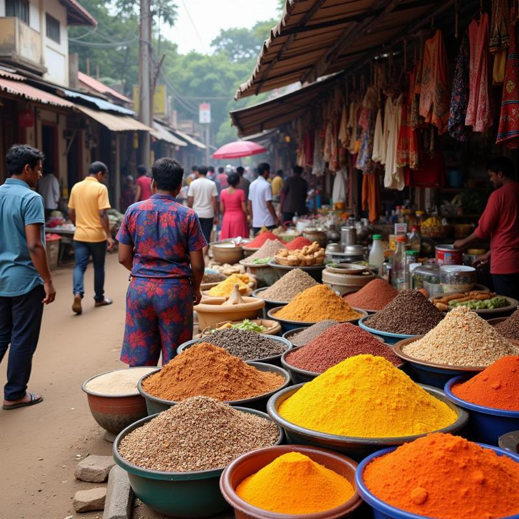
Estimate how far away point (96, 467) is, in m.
3.312
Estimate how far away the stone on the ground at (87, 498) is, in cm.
300.4
